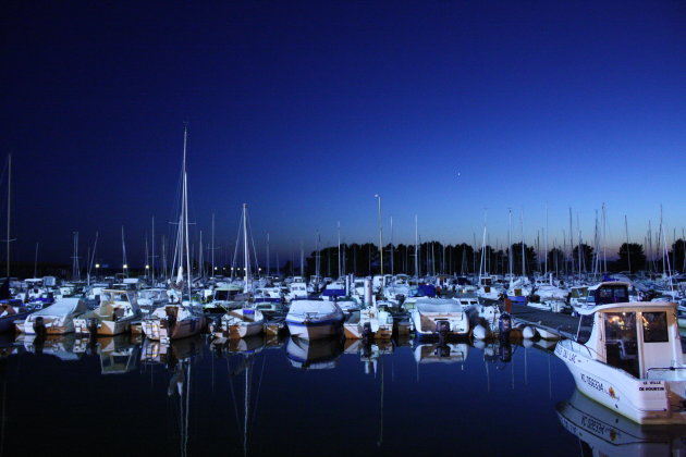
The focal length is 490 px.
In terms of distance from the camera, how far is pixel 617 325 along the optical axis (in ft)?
47.2

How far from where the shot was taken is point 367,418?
13797 mm

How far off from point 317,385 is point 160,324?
12.6 meters

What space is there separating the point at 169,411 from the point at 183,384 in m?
3.28

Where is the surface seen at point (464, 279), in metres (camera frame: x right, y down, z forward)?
(16.05, 6.69, 64.62)

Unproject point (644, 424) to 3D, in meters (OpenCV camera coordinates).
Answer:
(7.64, 4.99, 12.41)

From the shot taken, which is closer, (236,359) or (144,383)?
(144,383)

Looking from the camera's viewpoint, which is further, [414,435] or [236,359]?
[236,359]

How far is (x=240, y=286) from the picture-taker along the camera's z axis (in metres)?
46.0

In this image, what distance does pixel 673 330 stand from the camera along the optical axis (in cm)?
1379

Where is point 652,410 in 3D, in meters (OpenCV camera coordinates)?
(7.79, 4.58, 12.29)

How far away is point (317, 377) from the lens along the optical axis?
18781mm

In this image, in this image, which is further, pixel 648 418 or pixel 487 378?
pixel 487 378

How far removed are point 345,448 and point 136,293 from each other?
31570mm

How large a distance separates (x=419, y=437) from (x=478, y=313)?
1897 cm

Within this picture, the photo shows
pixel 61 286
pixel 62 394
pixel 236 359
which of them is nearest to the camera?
pixel 62 394

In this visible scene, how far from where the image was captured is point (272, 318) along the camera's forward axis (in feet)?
109

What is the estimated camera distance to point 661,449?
36.5 ft

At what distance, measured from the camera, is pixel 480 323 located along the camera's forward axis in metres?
28.1

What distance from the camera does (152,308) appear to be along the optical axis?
1326 inches

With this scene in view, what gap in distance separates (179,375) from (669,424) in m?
16.0

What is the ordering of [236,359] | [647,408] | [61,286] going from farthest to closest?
[61,286], [236,359], [647,408]

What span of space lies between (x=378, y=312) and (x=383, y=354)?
4.56m
